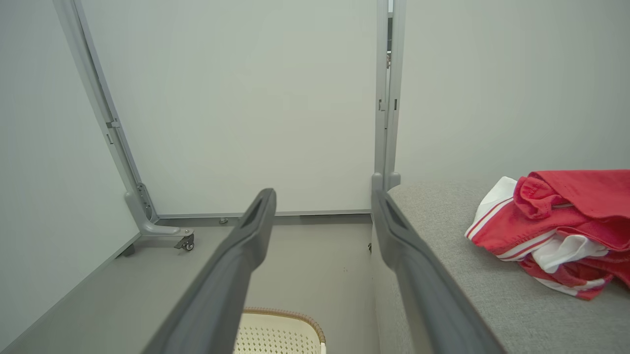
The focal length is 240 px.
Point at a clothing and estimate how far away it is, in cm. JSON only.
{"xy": [556, 231], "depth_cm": 25.4}
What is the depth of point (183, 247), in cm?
91.3
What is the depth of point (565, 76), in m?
0.71
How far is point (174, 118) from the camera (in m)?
0.88
